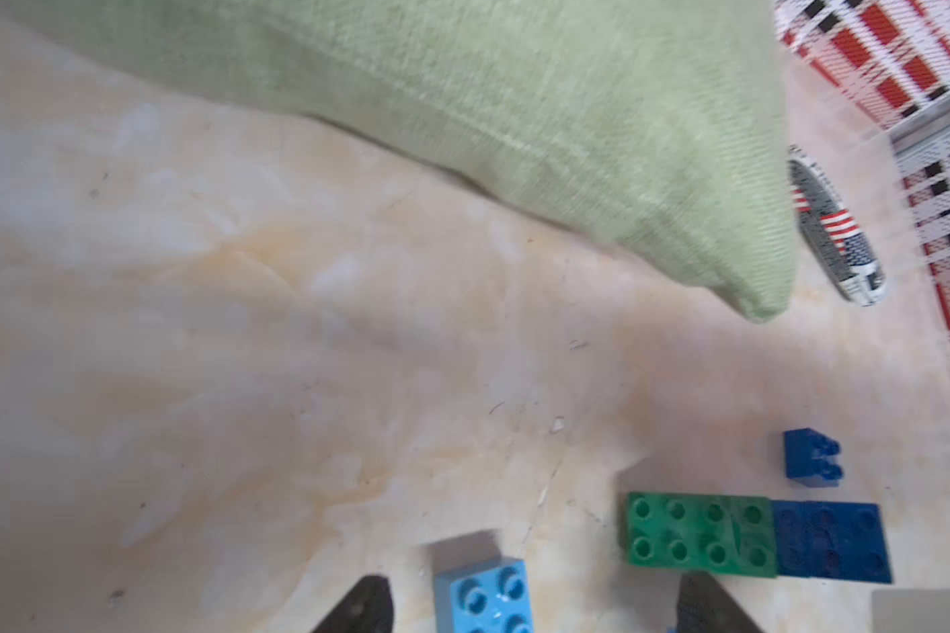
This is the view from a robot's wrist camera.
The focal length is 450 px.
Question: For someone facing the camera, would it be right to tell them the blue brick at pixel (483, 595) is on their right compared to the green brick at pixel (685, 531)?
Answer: Yes

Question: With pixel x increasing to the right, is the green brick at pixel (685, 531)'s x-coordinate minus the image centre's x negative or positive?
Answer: Positive

